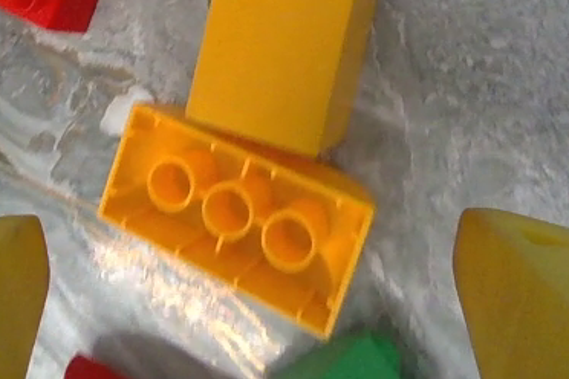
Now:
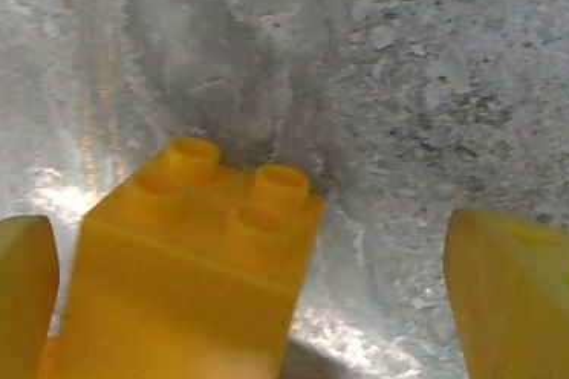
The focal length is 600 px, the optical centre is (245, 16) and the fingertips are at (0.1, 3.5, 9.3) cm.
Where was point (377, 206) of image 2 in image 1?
out of view
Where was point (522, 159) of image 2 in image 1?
out of view
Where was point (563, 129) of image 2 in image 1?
out of view
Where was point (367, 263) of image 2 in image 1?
[407, 41]
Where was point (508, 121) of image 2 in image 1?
out of view
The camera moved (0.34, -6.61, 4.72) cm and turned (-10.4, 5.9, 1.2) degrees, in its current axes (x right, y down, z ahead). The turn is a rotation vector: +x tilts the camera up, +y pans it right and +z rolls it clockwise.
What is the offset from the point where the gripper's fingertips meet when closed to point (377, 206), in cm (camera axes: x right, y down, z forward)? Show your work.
Same point in image 1: out of view, so can't triangulate
Depth ≈ 10.4 cm
Right of the camera = (x − centre x) × depth / focal length = (377 − 245) × 10.4 / 600 = 2.3 cm
Down from the camera = (y − centre y) × depth / focal length = (206 − 16) × 10.4 / 600 = 3.3 cm
From the fingertips = (right, down, depth) − fingertips = (2.3, 3.3, 10.4) − (0.1, 3.5, 9.3) = (2.2, -0.2, 1.1) cm
If I closed now, would that point be between the fingertips? maybe
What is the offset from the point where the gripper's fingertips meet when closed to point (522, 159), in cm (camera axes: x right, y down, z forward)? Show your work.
Same point in image 1: out of view, so can't triangulate
Depth ≈ 9.7 cm
Right of the camera = (x − centre x) × depth / focal length = (522 − 245) × 9.7 / 600 = 4.5 cm
Down from the camera = (y − centre y) × depth / focal length = (159 − 16) × 9.7 / 600 = 2.3 cm
From the fingertips = (right, down, depth) − fingertips = (4.5, 2.3, 9.7) − (0.1, 3.5, 9.3) = (4.4, -1.2, 0.4) cm
If I closed now, would that point be between the fingertips? maybe
